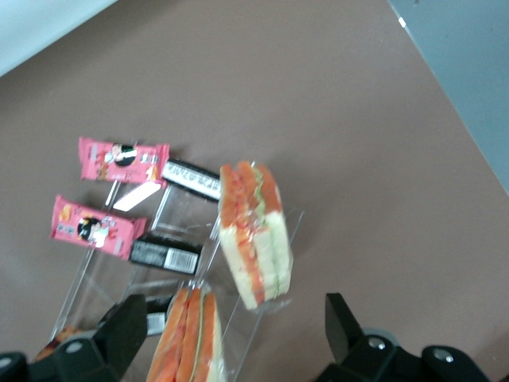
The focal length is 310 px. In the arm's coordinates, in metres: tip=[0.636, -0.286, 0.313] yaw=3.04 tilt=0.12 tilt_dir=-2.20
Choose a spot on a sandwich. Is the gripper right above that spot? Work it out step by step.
Sandwich: at (253, 235)
Going straight down, the gripper lands at: (239, 256)
Error right in the image ≈ 0.010 m
Error up in the image ≈ 0.020 m
Image right, in the arm's axes = (cos(yaw), sin(yaw)) = (cos(3.04), sin(3.04)) = (-0.995, 0.101)
Image up, in the arm's axes = (-sin(yaw), cos(yaw)) = (-0.101, -0.995)
Move = error right × image right + error up × image up = 0.010 × (-0.995, 0.101) + 0.020 × (-0.101, -0.995) = (-0.012, -0.019) m
Target = tip + move = (0.636, -0.286) + (-0.012, -0.019) = (0.624, -0.305) m
Length of the move = √((-0.012)² + (-0.019)²) = 0.022 m
Lined up (within 0.02 m)? 0.022 ≥ 0.02, so no
